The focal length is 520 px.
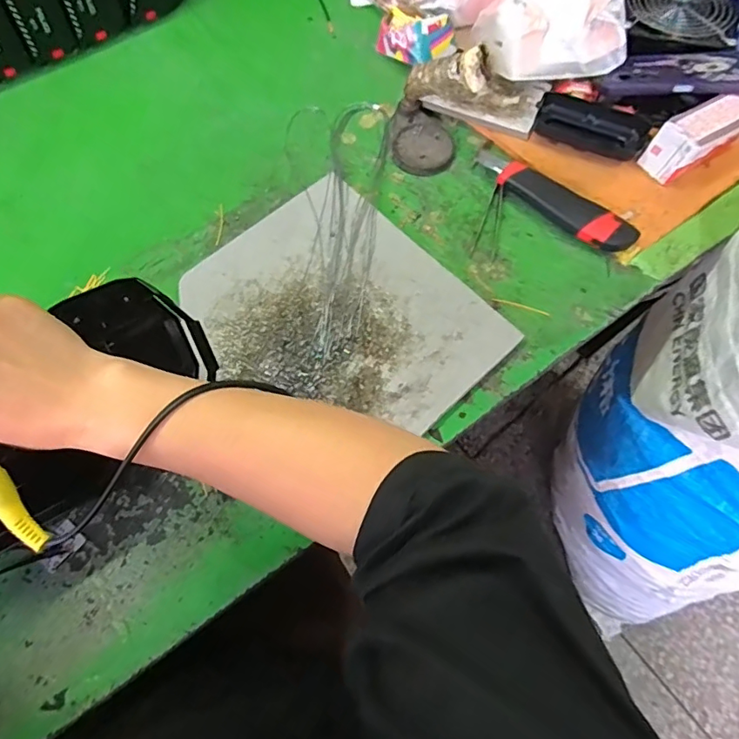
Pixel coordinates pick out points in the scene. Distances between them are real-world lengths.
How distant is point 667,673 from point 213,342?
1.057 metres

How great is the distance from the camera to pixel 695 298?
22.45 inches

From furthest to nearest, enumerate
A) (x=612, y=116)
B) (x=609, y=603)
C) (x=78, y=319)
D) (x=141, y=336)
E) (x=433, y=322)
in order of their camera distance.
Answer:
(x=609, y=603) → (x=612, y=116) → (x=433, y=322) → (x=141, y=336) → (x=78, y=319)

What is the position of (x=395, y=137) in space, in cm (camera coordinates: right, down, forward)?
(2.4, -25.1, 56.2)

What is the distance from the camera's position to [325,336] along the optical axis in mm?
455

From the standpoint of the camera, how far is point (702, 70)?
0.561 m

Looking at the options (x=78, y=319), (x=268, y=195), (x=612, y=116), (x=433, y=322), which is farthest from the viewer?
(x=612, y=116)

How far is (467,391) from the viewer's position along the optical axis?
45.2cm

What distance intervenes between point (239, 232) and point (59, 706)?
41.2cm

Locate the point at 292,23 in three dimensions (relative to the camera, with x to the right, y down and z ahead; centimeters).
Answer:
(-10.1, -43.6, 63.2)

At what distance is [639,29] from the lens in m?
0.593

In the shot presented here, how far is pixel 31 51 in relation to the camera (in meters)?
0.535

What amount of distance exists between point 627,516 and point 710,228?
1.307 feet

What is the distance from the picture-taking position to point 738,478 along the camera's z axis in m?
0.576

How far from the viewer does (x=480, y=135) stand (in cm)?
57.7

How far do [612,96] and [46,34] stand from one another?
62.7 centimetres

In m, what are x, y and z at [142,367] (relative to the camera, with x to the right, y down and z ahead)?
(-0.126, -0.001, 0.271)

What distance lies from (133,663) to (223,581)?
0.081m

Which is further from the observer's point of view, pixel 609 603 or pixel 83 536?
pixel 609 603

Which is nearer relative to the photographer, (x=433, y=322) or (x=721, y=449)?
(x=433, y=322)

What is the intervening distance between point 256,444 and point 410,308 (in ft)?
0.805

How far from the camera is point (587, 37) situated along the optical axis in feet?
1.872

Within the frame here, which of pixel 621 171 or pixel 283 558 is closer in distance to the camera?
pixel 283 558
